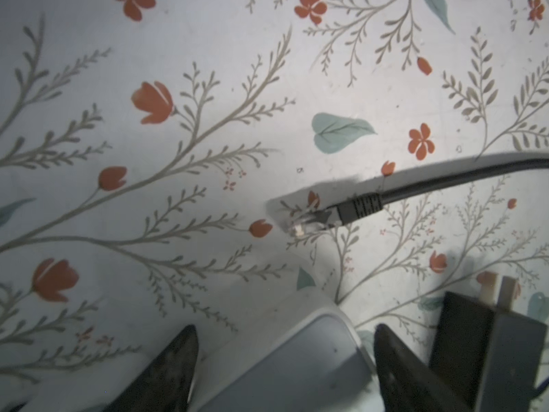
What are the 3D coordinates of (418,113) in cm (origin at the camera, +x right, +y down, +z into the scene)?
(7.5, -4.5, 11.6)

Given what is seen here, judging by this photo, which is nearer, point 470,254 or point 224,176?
point 224,176

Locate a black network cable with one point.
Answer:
(358, 207)

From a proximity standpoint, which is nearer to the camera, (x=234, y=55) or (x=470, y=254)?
(x=234, y=55)

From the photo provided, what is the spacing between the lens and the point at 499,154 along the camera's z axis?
0.125 meters

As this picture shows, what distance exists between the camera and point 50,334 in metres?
0.092

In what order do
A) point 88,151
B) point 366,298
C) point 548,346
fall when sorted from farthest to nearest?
point 548,346 > point 366,298 > point 88,151

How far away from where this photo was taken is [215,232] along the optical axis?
101 mm

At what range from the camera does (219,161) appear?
0.331 feet

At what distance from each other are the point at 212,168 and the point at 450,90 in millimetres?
129

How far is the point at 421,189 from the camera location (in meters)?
0.109

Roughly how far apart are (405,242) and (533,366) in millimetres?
76

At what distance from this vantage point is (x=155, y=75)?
0.096 m

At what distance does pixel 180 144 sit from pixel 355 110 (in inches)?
3.23

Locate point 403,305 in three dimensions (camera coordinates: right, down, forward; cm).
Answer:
(6.7, 4.8, 11.7)

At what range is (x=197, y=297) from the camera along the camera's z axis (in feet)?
0.330

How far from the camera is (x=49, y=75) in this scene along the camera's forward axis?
0.091 meters

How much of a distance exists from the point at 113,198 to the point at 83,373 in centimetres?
6.5
